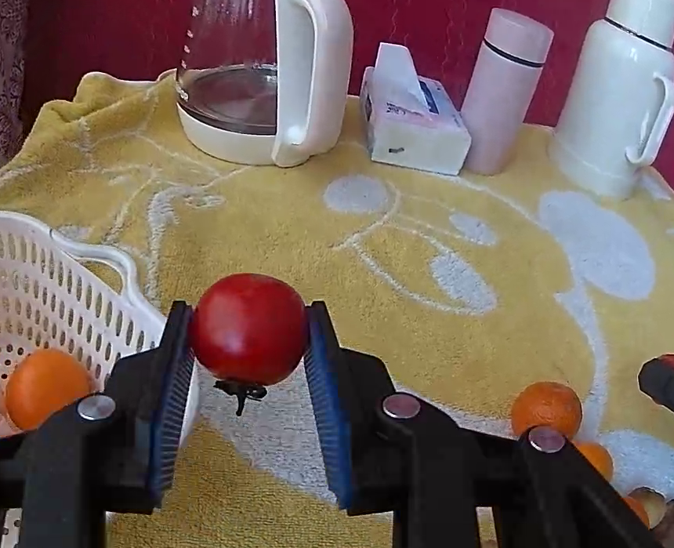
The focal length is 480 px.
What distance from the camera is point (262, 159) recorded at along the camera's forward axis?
0.400 metres

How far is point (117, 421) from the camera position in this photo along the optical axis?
0.246 ft

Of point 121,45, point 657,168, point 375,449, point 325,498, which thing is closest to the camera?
point 375,449

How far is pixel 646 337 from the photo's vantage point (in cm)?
32.6

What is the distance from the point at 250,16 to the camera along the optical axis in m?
0.334

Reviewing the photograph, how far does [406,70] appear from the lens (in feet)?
1.532

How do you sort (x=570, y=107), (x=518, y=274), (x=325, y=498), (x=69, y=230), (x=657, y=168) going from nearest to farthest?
(x=325, y=498) → (x=69, y=230) → (x=518, y=274) → (x=570, y=107) → (x=657, y=168)

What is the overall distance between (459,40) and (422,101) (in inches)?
16.36

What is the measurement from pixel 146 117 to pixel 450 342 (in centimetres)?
32.9

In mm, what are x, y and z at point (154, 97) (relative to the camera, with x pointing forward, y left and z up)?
(408, 169, 165)

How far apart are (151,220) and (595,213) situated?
419 mm

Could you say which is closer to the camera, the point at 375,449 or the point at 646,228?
the point at 375,449

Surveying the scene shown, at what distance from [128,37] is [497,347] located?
2.506 feet

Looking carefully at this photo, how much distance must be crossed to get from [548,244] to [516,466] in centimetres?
35.0

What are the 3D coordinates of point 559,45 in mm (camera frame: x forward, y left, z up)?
(783, -448, 409)

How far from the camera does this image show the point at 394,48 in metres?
0.475

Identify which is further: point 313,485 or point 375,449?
point 313,485

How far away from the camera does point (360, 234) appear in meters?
0.344

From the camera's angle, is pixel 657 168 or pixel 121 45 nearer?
pixel 121 45

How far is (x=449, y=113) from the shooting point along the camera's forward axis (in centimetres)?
44.6

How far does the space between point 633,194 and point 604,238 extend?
0.528ft

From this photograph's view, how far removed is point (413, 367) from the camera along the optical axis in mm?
274

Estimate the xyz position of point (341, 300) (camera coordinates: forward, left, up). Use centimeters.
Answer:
(30.0, -0.3, -1.7)
